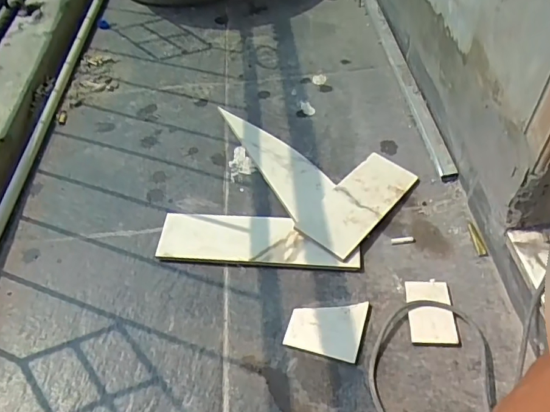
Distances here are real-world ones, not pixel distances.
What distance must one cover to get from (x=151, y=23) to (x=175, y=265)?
2.708 ft

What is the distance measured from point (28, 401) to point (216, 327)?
245 millimetres

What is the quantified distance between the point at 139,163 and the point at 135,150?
0.042 metres

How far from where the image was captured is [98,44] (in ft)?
3.835

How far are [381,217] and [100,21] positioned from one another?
3.267 feet

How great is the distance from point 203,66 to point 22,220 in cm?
51.1

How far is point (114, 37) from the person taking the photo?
1.195 m

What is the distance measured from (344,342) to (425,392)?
111 mm

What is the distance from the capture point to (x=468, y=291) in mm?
635

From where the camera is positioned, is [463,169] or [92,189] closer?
[463,169]

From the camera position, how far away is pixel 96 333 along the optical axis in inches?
25.16

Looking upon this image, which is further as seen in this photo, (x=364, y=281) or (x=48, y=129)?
(x=48, y=129)

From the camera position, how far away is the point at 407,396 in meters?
0.557

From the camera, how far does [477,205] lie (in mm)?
690

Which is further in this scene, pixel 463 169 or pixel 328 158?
pixel 328 158

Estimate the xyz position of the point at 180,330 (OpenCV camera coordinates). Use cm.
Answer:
(-12.8, 16.9, 63.4)

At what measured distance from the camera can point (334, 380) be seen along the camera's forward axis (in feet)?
1.885

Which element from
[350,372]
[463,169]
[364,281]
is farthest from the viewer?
[463,169]

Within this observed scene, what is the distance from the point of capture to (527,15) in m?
0.521

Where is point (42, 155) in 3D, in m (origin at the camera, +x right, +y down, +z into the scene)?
(-0.444, -0.097, 0.896)

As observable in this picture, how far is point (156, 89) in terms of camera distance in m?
1.025

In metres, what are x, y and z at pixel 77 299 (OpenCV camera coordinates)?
(-0.284, 0.135, 0.674)

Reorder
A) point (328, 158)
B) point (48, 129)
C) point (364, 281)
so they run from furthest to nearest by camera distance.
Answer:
point (48, 129) > point (328, 158) > point (364, 281)
